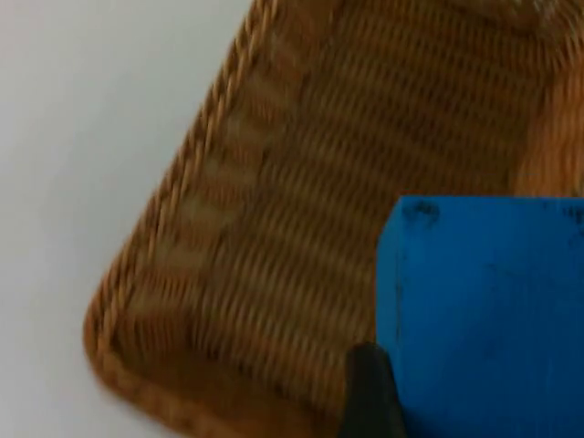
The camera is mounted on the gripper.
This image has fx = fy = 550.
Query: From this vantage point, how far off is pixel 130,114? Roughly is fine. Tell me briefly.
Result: Pixel 130,114 sits 14 in from the camera.
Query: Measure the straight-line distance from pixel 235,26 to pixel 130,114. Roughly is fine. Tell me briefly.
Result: The distance of pixel 235,26 from pixel 130,114 is about 3 in.
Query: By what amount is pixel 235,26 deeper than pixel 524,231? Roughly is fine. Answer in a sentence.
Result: Compared with pixel 524,231, pixel 235,26 is farther from the lens by 10 in.
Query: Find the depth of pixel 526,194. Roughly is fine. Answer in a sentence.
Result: The distance from the camera to pixel 526,194 comes out to 12 in.
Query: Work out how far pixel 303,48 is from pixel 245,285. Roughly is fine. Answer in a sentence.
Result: Taking depth into account, pixel 303,48 and pixel 245,285 are 5 in apart.
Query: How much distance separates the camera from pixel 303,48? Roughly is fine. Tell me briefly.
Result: In camera coordinates, pixel 303,48 has a depth of 13 in.
